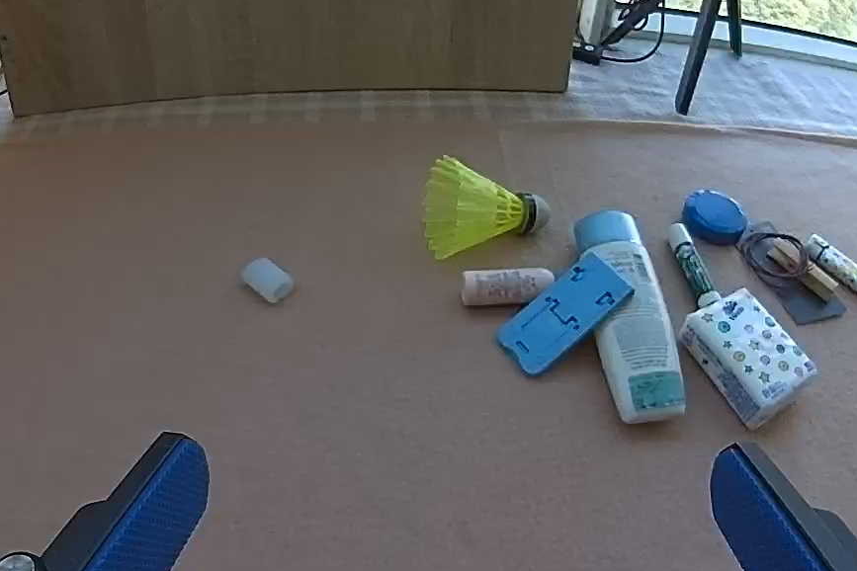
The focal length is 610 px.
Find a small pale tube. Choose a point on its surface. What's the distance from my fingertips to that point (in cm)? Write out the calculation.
Where the fingertips would meet: pixel (460, 419), depth ≈ 13.1 cm
Small pale tube: pixel (482, 284), depth ≈ 35.5 cm
Ahead = object depth - fingertip depth = 35.5 - 13.1 = 22.4 cm
Right of the fingertips ≈ 1.3 cm
Down from the fingertips ≈ -2.1 cm
Straight-line distance = √(ahead² + right² + down²) = √(22.4² + 1.3² + (-2.1)²) = 22.5 cm
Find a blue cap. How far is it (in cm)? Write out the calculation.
Location: (608, 225)
Edges: (573, 234), (635, 223)
Apparent span = √((635 - 573)² + (234 - 223)²) = 63 px
Actual span ≈ 4.2 cm
Distance = focal length × actual span / apparent span = 610 × 4.2 / 63 = 40.7 cm
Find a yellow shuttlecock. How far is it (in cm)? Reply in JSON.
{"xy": [471, 207], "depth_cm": 36.1}
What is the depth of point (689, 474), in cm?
29.7
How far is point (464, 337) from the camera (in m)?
0.35
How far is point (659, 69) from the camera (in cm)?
60.2
